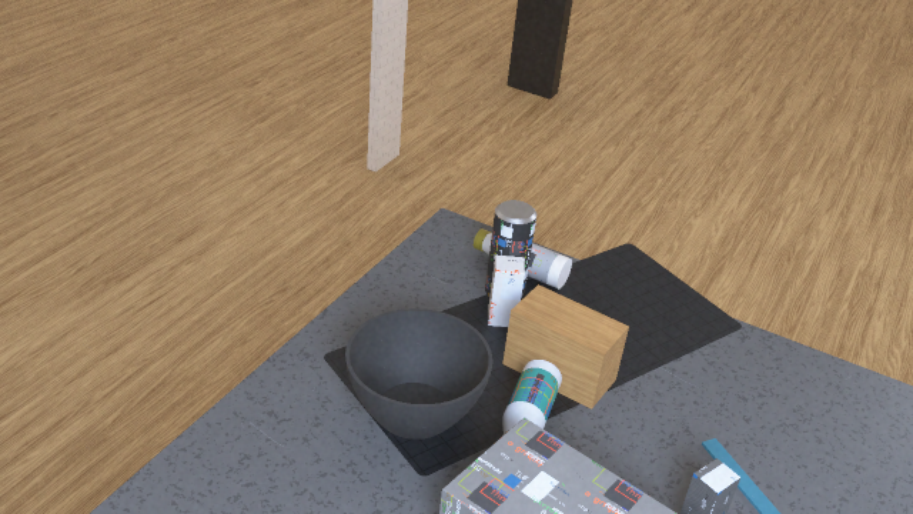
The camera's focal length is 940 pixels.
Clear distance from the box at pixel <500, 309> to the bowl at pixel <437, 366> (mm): 102
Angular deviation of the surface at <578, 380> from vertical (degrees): 0
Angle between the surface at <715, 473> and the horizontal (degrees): 0
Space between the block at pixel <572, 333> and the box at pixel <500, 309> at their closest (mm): 23
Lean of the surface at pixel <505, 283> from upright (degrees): 0
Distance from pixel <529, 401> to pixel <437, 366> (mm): 127
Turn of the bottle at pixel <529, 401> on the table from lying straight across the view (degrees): 71
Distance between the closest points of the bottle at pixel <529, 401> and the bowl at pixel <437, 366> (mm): 34
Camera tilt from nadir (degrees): 55
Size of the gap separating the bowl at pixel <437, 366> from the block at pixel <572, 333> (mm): 57
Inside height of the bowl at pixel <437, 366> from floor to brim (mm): 81
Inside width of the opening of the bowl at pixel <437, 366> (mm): 151
